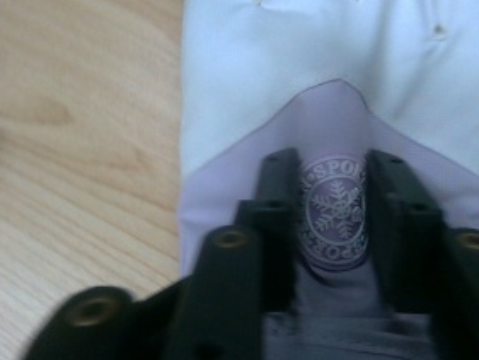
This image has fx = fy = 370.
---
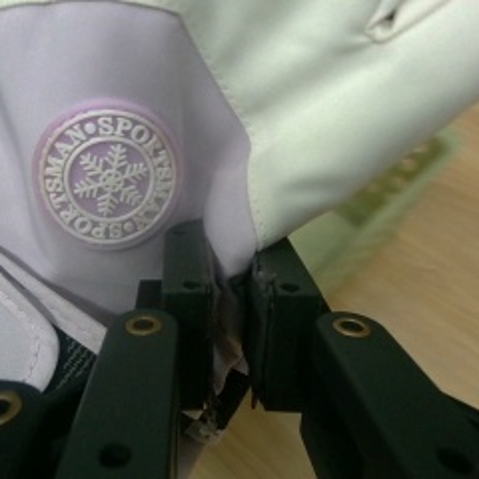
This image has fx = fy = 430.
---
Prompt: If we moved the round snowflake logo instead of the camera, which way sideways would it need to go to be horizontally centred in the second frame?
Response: Right.

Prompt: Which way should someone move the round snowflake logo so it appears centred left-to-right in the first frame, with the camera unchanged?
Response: Left.

